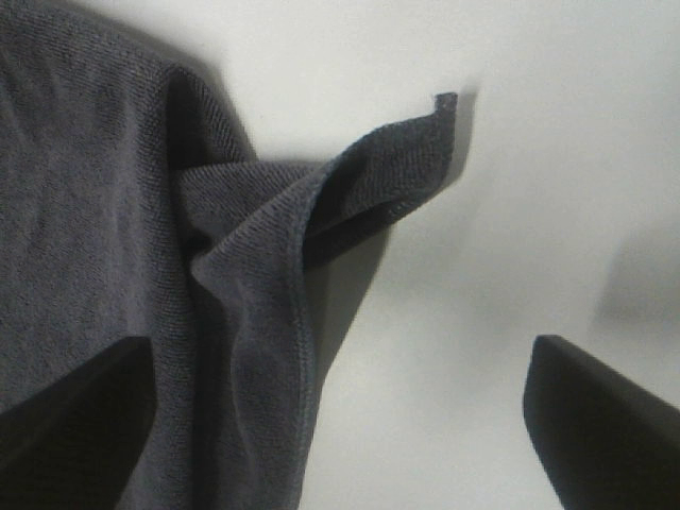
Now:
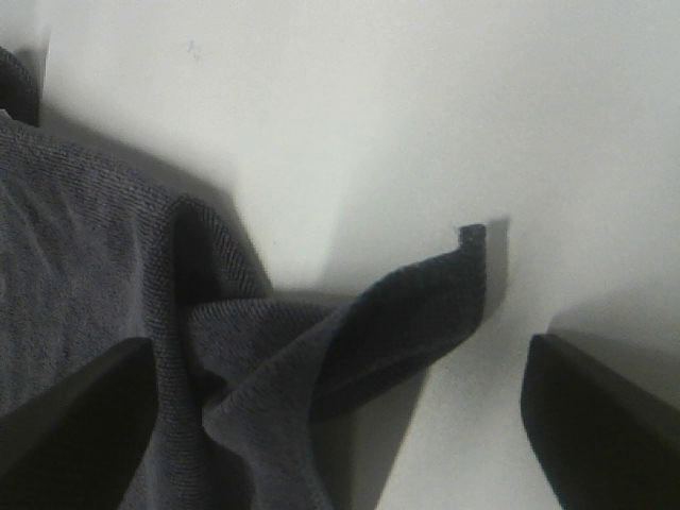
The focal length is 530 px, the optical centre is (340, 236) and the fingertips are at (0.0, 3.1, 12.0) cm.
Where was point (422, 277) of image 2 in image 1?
[402, 135]
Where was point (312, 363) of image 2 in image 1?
[308, 201]
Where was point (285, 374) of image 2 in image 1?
[282, 212]
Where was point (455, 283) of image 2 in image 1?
[429, 141]
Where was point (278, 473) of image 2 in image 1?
[269, 299]
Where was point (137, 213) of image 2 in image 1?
[131, 77]
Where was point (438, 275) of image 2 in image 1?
[415, 134]
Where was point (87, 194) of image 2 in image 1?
[76, 59]
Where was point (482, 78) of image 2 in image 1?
out of view
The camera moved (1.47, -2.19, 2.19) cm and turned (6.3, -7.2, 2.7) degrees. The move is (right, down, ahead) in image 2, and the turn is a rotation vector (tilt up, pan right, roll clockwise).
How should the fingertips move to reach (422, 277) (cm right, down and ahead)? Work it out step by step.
In image 1: (402, 135)
Lens distortion: small
With the camera's turn undone = (402, 135) rotated by (-6.3, 7.2, -2.7) degrees = (466, 188)
Parallax in y = 188 − 277 = -89 px
Pixels from centre = 188 − 236 = -48 px
Depth = (focal length × move down − pixels from centre × move ahead) / parallax = (530 × (-2.19) − (-48) × 2.19) / (-89) = (-1160.7 − (-105.12)) / (-89) = -1055.58 / (-89) = 11.9 cm
Right of the camera = (x − centre x) × depth / focal length = (422 − 340) × 11.9 / 530 = 1.8 cm
Down from the camera = (y − centre y) × depth / focal length = (277 − 236) × 11.9 / 530 = 0.9 cm
Offset = (right, down, depth) − fingertips = (1.8, 0.9, 11.9) − (0.0, 3.1, 12.0) = (1.8, -2.2, -0.1) cm
Would the fingertips close on that exact spot? no
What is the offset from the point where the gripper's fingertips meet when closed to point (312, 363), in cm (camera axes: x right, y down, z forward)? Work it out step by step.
In image 1: (308, 201)
Lens distortion: small
With the camera's turn undone = (308, 201) rotated by (-6.3, 7.2, -2.7) degrees = (374, 259)
Parallax in y = 259 − 363 = -104 px
Pixels from centre = 259 − 236 = 23 px
Depth = (focal length × move down − pixels from centre × move ahead) / parallax = (530 × (-2.19) − 23 × 2.19) / (-104) = (-1160.7 − 50.37) / (-104) = -1211.07 / (-104) = 11.6 cm
Right of the camera = (x − centre x) × depth / focal length = (312 − 340) × 11.6 / 530 = -0.6 cm
Down from the camera = (y − centre y) × depth / focal length = (363 − 236) × 11.6 / 530 = 2.8 cm
Offset = (right, down, depth) − fingertips = (-0.6, 2.8, 11.6) − (0.0, 3.1, 12.0) = (-0.6, -0.3, -0.4) cm
Would the fingertips close on that exact spot? yes
